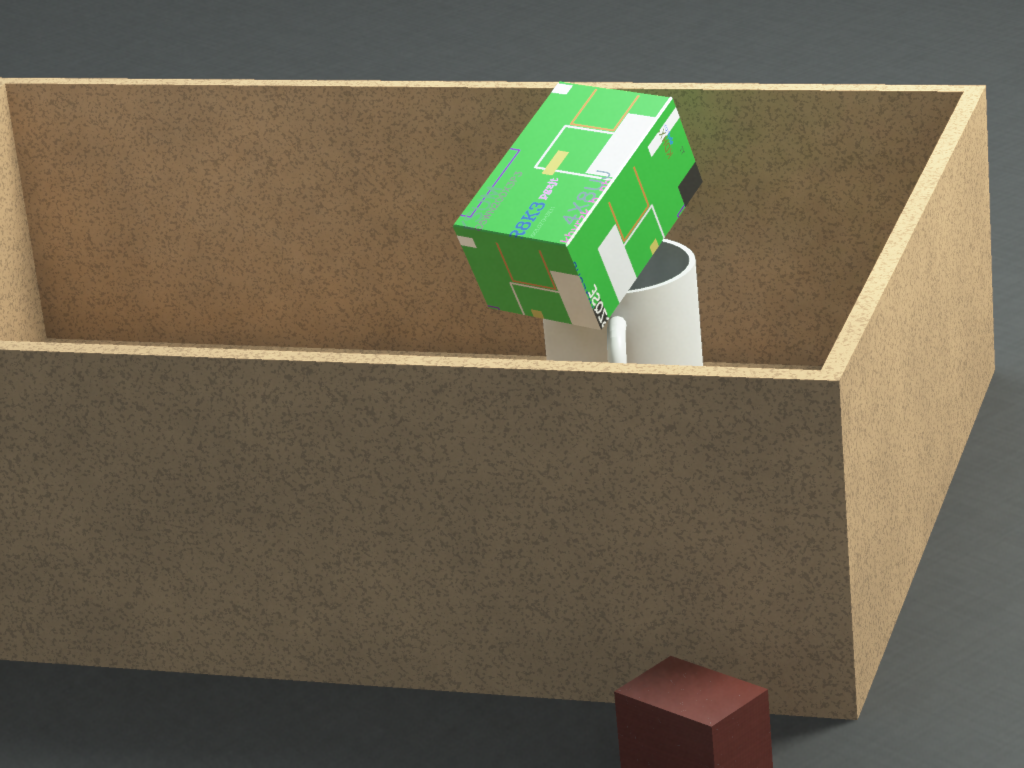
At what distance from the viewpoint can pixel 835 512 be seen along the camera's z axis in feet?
4.552

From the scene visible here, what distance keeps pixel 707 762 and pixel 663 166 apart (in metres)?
0.428

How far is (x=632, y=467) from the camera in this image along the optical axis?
1.408 m

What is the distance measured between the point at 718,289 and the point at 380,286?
0.681 ft

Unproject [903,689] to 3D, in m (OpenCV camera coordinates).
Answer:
(0.182, 0.142, 1.450)

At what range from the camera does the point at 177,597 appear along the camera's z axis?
1.512 metres

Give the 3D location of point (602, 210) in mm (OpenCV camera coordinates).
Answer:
(47, -91, 1633)

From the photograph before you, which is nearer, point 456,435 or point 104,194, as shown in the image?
point 456,435

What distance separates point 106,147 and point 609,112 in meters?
0.356

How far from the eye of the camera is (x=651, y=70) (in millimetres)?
2336

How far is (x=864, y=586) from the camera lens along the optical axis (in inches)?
56.37

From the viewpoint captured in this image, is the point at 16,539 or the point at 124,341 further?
the point at 124,341

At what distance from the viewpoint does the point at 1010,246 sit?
1945 millimetres

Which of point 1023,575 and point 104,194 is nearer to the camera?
point 1023,575

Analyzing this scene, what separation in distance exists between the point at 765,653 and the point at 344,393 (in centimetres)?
22.7

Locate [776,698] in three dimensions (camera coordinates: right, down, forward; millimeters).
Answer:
(122, 145, 1436)

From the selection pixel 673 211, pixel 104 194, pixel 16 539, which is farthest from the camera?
pixel 104 194

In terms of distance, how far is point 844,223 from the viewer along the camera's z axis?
5.754ft

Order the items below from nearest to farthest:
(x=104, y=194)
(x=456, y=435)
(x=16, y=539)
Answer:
(x=456, y=435) < (x=16, y=539) < (x=104, y=194)

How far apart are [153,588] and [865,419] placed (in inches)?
14.09

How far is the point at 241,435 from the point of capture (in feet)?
4.800

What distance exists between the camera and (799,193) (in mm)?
1754

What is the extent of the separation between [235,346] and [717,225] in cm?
31.9
